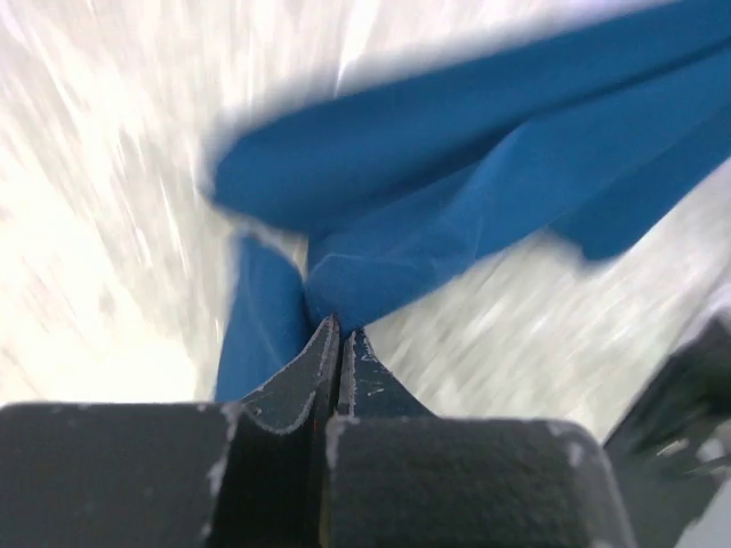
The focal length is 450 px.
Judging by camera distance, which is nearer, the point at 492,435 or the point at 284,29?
the point at 492,435

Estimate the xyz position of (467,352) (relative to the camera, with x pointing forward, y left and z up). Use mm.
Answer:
(418, -97, -70)

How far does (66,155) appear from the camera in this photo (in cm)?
35.7

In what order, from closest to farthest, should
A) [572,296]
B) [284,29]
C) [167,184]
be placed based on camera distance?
[167,184]
[284,29]
[572,296]

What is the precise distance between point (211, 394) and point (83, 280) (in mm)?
132

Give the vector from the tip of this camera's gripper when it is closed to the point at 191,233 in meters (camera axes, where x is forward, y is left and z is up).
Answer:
(0.222, 0.138, 0.054)

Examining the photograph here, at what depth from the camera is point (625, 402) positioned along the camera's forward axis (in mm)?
455

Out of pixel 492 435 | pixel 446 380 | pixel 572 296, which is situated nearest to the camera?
pixel 492 435

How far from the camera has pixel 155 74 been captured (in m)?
0.39

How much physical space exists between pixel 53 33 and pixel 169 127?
0.12m

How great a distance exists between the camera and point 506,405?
0.42 meters

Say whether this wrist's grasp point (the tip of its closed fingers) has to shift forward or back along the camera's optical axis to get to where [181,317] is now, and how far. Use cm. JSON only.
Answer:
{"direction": "forward", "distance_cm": 20.7}

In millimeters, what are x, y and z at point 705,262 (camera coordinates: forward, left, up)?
(526, -406, 18)

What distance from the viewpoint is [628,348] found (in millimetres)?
470

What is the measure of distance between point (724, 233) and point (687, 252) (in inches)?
2.89

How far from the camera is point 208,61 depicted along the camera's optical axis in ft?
1.33

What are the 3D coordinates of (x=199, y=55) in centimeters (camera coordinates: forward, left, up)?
(40.5, 15.0, 20.3)

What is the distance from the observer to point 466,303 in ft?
1.40

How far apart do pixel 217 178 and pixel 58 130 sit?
0.13 meters

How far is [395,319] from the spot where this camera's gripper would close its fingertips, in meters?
0.26

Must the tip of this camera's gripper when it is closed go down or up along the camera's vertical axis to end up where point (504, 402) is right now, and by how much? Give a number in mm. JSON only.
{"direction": "down", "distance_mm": 100}

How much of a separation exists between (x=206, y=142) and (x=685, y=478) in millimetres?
574

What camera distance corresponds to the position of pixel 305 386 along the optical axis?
0.292ft

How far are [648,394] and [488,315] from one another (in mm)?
201

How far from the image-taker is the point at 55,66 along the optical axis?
369 millimetres

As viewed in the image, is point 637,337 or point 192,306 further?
point 637,337

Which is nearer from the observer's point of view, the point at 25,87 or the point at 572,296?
the point at 25,87
